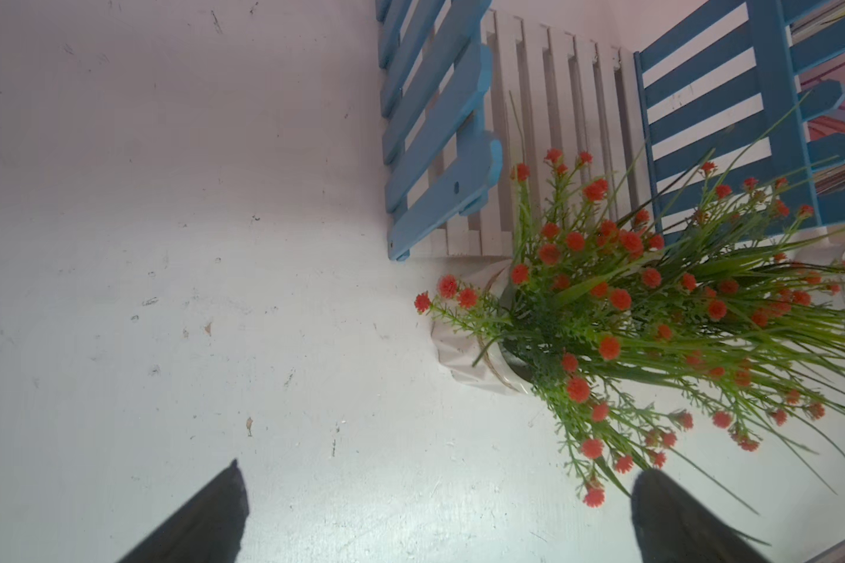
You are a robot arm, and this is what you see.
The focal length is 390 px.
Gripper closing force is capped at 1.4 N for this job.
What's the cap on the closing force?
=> 1.4 N
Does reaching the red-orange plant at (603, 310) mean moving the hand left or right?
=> Looks like right.
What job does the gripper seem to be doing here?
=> It may be approaching the potted flowers, but its grip looks empty and the exact task isn't clear.
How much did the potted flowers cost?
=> The photo can't tell me what they cost.
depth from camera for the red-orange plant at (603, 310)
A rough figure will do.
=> Roughly 19 cm from the viewpoint.
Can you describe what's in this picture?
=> A white pot of red-orange flowers with long green leaves stands on a worn white surface beside blue and white slatted woodwork, with two dark gripper tips at the bottom edge.
